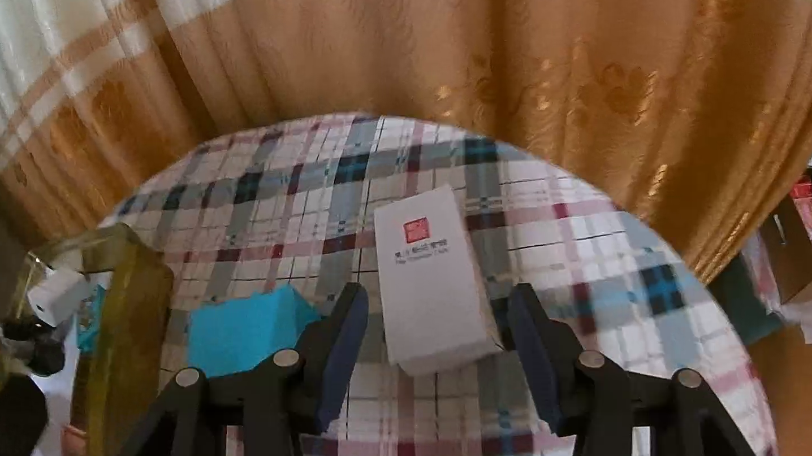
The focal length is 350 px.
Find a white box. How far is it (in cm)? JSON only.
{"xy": [432, 292], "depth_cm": 13.6}
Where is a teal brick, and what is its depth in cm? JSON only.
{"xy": [246, 335], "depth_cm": 12.7}
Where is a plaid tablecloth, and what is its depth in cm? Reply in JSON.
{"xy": [489, 451], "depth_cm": 11.2}
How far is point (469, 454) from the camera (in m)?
0.112
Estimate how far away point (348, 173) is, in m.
0.216
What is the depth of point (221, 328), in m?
0.130
